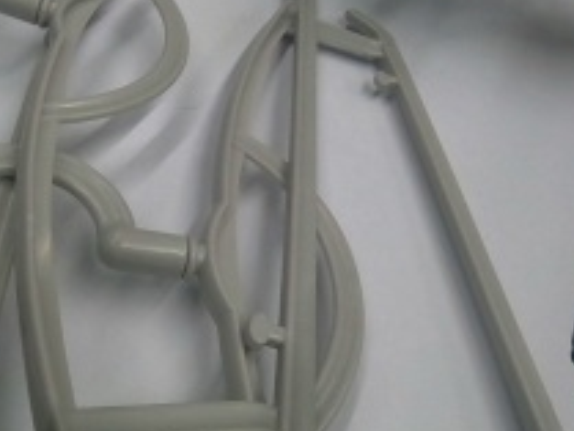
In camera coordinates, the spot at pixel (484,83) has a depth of 31.2 cm.
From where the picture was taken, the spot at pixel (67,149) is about 21.1 cm away.
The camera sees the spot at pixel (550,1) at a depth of 39.6 cm.
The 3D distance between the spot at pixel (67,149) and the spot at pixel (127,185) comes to 2.7 cm.
